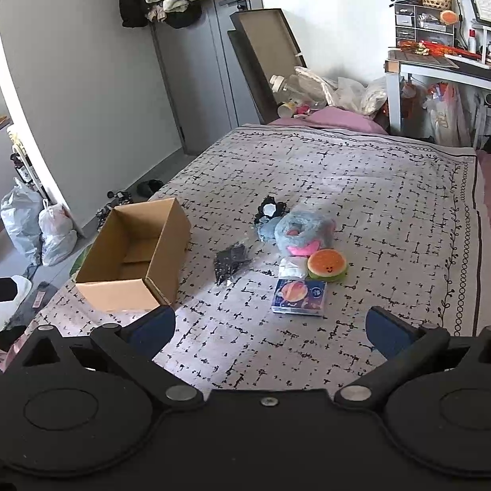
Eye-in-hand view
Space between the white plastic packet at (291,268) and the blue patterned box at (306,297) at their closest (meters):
0.012
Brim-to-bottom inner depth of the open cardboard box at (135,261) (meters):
0.088
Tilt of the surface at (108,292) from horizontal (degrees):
87
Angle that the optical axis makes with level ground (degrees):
42
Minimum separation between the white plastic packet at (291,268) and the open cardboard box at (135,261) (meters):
0.173
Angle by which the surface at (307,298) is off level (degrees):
3
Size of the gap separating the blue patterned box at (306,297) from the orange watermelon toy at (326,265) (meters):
0.014
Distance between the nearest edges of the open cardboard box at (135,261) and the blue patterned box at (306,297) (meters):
0.164
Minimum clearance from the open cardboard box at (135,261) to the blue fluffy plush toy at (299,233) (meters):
0.172
